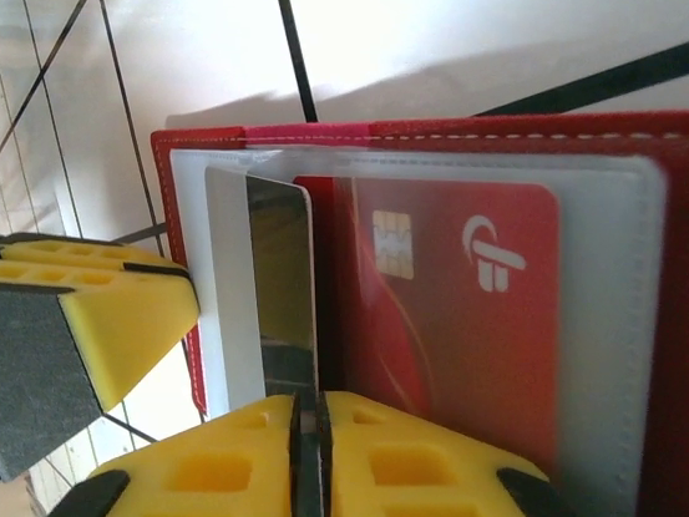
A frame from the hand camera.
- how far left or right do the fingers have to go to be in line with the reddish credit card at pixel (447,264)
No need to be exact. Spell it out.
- right: nineteen millimetres
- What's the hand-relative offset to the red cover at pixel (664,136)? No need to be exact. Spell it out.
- right: thirty-eight millimetres, up: fifty-nine millimetres, back: sixteen millimetres
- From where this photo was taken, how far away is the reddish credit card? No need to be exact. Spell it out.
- seventy-one millimetres
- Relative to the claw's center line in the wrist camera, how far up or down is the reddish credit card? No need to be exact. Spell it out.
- up: thirty-seven millimetres
